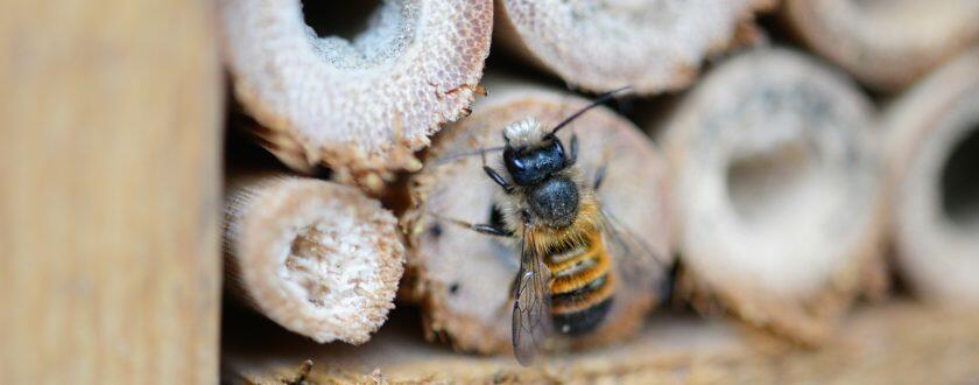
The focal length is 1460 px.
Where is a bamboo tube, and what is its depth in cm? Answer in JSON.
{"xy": [775, 194], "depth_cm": 7.5}
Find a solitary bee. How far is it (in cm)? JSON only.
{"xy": [560, 238], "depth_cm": 6.6}
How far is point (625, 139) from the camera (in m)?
0.06
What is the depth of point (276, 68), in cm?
5.4
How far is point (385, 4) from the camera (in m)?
0.06
